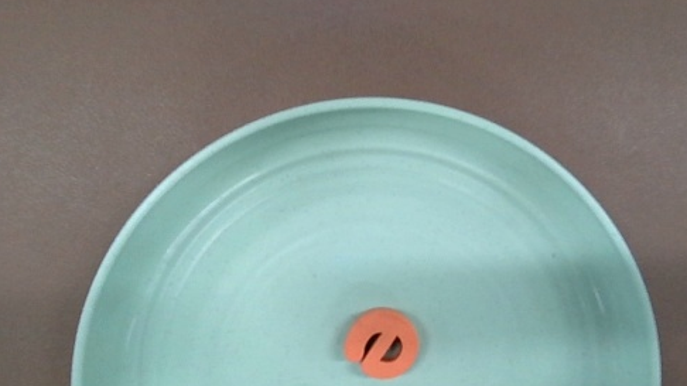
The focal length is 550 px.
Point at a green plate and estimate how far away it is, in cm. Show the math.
Location: (331, 211)
Opposite edges: (75, 351), (658, 351)
Span in the image = 658 - 75 = 583 px
Real span ~ 19.4 cm
Distance from the camera = focal length * real span / span in the image = 550 * 19.4 / 583 = 18.3 cm
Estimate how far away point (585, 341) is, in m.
0.200
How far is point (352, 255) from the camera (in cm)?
20.0
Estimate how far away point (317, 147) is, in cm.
18.7
